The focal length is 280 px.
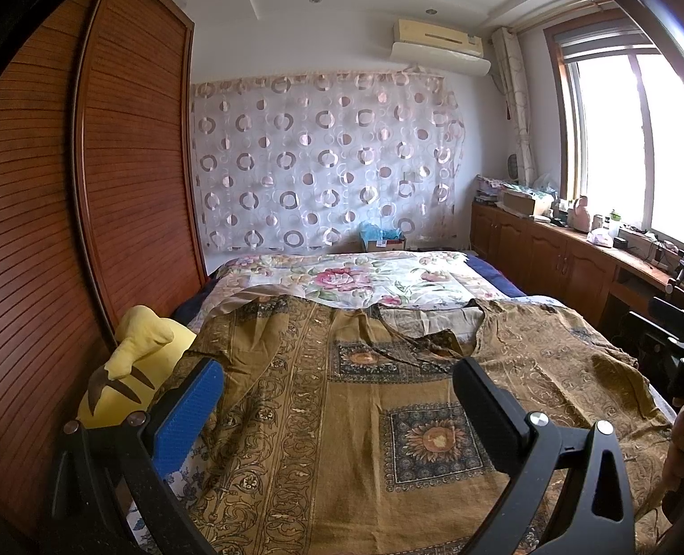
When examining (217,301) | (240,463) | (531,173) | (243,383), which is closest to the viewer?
(240,463)

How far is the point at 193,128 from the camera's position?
1.781 m

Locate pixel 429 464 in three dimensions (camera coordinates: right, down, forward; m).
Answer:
(0.078, 0.165, 0.195)

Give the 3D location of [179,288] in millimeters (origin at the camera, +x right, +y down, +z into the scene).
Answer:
(-691, 43, 1041)

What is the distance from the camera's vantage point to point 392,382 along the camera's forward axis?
300 mm

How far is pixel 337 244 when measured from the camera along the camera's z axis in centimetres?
225.0

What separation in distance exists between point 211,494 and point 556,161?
241.0cm

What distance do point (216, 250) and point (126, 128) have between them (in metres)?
1.629

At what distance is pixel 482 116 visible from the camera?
1898 mm

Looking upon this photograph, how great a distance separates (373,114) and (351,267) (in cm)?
132.2

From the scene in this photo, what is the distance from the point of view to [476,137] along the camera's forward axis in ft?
6.495

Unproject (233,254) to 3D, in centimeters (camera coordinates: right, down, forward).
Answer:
(-90.3, -19.2, 219.8)

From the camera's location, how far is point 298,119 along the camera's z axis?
1.862m

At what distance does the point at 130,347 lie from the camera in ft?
1.405

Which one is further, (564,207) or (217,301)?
(564,207)

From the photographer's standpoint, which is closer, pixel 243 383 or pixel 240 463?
pixel 240 463

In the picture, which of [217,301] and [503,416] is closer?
[503,416]

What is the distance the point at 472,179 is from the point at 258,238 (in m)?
1.900

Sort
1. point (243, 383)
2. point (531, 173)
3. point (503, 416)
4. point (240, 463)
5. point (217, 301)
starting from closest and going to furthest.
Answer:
point (503, 416) → point (240, 463) → point (243, 383) → point (217, 301) → point (531, 173)

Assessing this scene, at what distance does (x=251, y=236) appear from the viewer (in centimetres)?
215.9

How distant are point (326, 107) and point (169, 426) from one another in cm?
223.9

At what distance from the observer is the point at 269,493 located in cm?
17.4

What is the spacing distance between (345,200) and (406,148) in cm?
66.0
